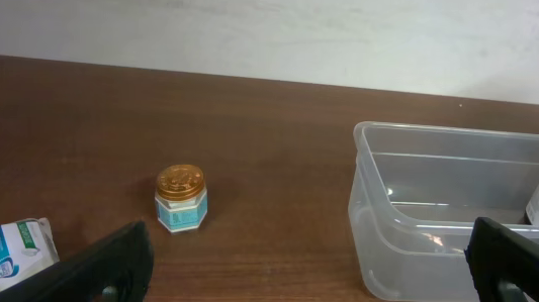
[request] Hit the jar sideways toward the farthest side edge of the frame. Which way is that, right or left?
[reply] right
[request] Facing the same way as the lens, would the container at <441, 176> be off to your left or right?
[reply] right
